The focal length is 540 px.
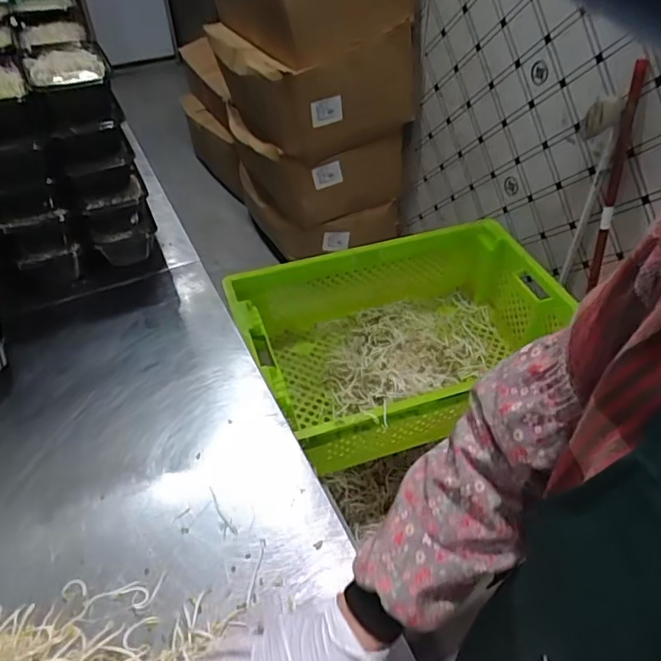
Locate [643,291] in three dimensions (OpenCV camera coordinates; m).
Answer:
(0.163, -0.020, 0.283)

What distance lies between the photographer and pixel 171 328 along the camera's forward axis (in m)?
0.878

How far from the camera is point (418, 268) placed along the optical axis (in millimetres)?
1218

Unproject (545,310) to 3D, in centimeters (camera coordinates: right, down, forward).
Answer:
(42.4, -3.8, 107.0)

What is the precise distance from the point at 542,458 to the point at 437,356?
0.757 metres

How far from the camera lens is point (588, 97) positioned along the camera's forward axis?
1320 millimetres

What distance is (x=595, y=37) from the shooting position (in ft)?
4.181

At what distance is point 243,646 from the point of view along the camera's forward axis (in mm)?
485

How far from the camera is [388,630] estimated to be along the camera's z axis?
441 mm

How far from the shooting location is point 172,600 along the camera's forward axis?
22.82 inches

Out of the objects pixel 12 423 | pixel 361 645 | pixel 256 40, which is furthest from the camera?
pixel 256 40

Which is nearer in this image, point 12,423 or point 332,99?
point 12,423

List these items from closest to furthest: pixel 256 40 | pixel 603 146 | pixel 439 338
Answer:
pixel 439 338, pixel 603 146, pixel 256 40

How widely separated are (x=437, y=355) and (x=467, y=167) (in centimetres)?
92.5

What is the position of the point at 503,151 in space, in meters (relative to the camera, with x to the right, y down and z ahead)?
(0.523, -0.541, 1.646)

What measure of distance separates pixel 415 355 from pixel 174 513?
0.621 metres

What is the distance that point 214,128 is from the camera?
2383 mm

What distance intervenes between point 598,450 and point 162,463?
550mm

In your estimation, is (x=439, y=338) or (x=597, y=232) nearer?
(x=439, y=338)

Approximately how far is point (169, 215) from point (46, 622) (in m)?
0.783

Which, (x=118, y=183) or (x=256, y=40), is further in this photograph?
(x=256, y=40)

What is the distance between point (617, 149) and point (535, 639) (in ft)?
4.175

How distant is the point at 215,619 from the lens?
1.849 feet
